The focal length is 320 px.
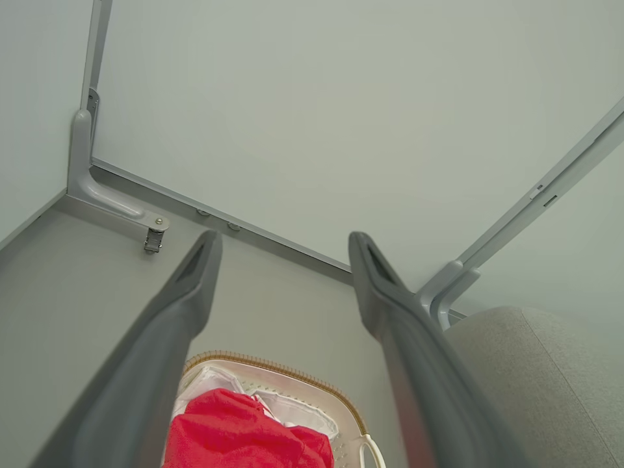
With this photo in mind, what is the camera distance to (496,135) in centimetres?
69.5

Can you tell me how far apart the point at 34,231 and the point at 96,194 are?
14.4 cm

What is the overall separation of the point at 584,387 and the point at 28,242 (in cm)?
97.9

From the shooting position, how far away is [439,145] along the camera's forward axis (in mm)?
702

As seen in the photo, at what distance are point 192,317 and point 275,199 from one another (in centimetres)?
69.4

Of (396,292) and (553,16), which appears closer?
(396,292)

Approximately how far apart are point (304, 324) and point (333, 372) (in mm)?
124

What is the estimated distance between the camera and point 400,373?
7.1 cm

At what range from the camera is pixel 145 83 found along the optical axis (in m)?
0.59

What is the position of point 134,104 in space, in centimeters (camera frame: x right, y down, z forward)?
(-36.5, -27.0, 60.8)

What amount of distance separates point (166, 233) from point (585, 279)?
115.2cm

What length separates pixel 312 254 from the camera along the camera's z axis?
0.87 metres

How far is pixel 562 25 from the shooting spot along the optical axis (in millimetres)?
570

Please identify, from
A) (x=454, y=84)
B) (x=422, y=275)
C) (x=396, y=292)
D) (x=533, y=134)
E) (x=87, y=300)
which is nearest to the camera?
(x=396, y=292)

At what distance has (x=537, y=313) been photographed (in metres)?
0.65

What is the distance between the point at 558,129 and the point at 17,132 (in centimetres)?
96.7

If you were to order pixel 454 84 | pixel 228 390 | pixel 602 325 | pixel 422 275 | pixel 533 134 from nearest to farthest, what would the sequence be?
pixel 228 390, pixel 454 84, pixel 533 134, pixel 422 275, pixel 602 325

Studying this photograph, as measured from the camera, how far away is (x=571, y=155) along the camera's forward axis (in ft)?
2.41

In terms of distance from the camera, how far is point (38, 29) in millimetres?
329

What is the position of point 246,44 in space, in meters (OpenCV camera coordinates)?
(-0.119, -0.350, 0.560)

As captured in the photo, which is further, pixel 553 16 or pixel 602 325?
pixel 602 325

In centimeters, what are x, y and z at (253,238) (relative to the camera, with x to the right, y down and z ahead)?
(-16.6, 1.1, 89.8)

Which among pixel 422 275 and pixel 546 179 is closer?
pixel 546 179
